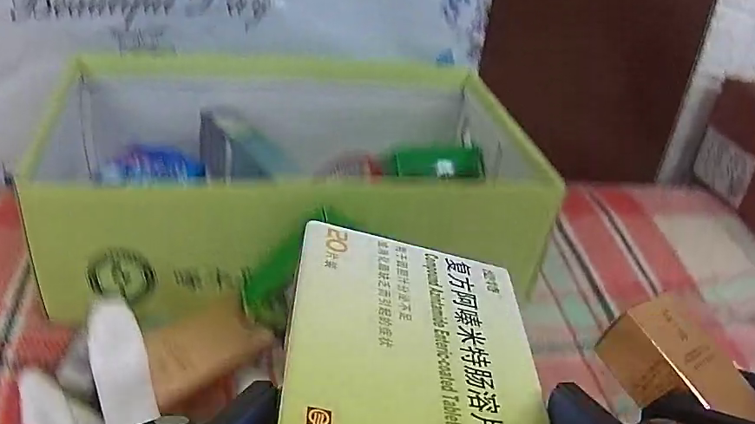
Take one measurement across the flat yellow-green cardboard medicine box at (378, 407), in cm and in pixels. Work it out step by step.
Real span: about 5.6 cm
Edges: (281, 401), (547, 418)
Span in the image = sqrt((547 - 281)^2 + (418 - 401)^2) = 267 px
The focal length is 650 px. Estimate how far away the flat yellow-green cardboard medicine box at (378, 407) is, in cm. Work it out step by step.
Distance = focal length * real span / span in the image = 650 * 5.6 / 267 = 13.6 cm
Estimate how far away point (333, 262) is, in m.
0.161
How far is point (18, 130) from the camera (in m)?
0.383
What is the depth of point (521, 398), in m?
0.137
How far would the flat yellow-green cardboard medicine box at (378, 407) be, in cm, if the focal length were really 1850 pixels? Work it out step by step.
Distance = focal length * real span / span in the image = 1850 * 5.6 / 267 = 38.8 cm
